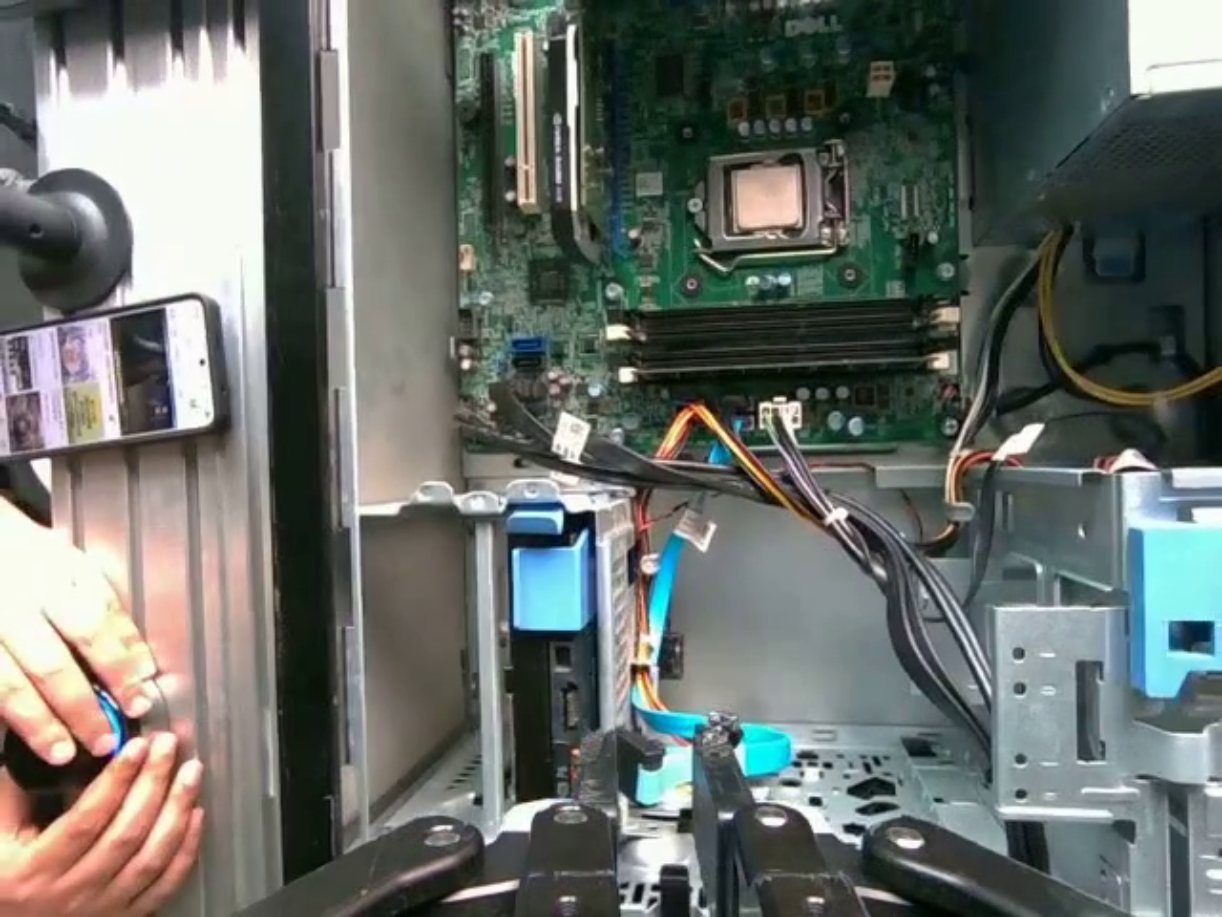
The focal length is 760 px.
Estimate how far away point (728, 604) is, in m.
0.387
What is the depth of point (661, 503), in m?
0.330
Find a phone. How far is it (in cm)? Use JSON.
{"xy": [134, 373], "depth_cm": 42.9}
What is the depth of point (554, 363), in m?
0.382
